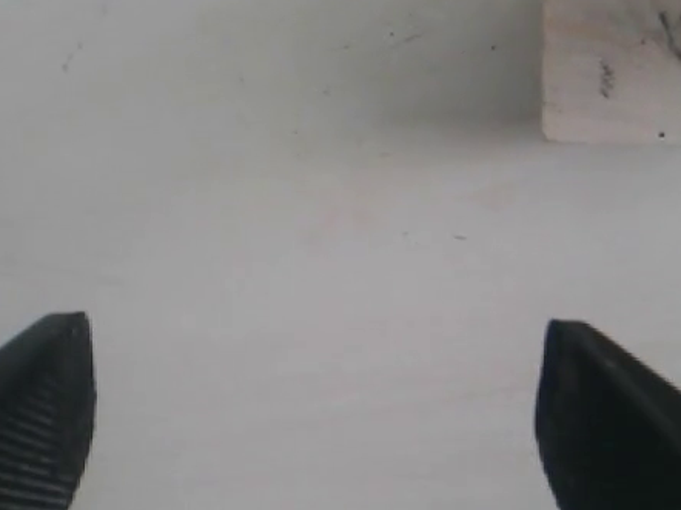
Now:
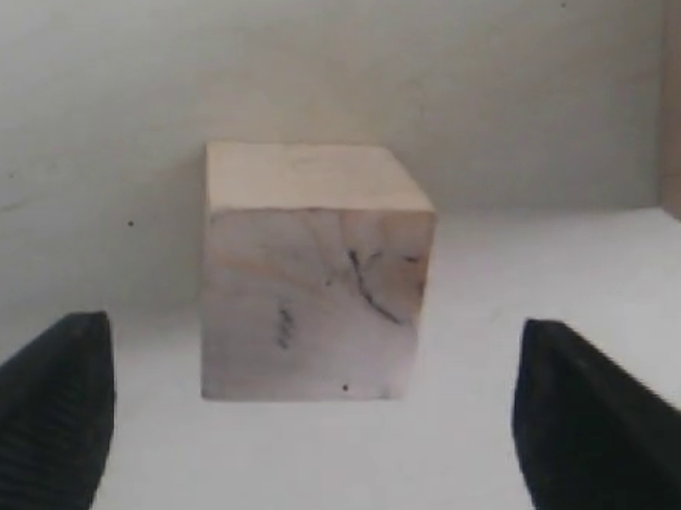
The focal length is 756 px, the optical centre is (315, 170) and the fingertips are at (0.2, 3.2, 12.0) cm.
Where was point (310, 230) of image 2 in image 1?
out of view
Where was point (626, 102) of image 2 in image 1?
out of view
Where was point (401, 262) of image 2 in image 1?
out of view
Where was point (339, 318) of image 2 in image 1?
[654, 72]
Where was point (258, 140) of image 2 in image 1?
out of view
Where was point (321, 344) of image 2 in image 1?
[638, 95]
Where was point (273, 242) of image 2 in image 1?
[594, 9]
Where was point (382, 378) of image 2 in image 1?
out of view
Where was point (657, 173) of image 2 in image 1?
out of view
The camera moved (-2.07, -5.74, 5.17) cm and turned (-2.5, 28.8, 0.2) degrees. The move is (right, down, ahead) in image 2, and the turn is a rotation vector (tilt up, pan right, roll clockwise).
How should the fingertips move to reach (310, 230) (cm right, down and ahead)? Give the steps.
In image 1: out of view, so can't triangulate
Depth ≈ 13.1 cm
Right of the camera = (x − centre x) × depth ÷ focal length = (310 − 315) × 13.1 ÷ 756 = -0.1 cm
Down from the camera = (y − centre y) × depth ÷ focal length = (230 − 170) × 13.1 ÷ 756 = 1.0 cm
Offset = (right, down, depth) − fingertips = (-0.1, 1.0, 13.1) − (0.2, 3.2, 12.0) = (-0.3, -2.2, 1.1) cm
Between the fingers? no
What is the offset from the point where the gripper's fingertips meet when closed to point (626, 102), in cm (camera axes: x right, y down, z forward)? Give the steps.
In image 1: out of view, so can't triangulate
Depth ≈ 17.5 cm
Right of the camera = (x − centre x) × depth ÷ focal length = (626 − 315) × 17.5 ÷ 756 = 7.2 cm
Down from the camera = (y − centre y) × depth ÷ focal length = (102 − 170) × 17.5 ÷ 756 = -1.6 cm
Offset = (right, down, depth) − fingertips = (7.2, -1.6, 17.5) − (0.2, 3.2, 12.0) = (7.0, -4.8, 5.5) cm
Between the fingers? no
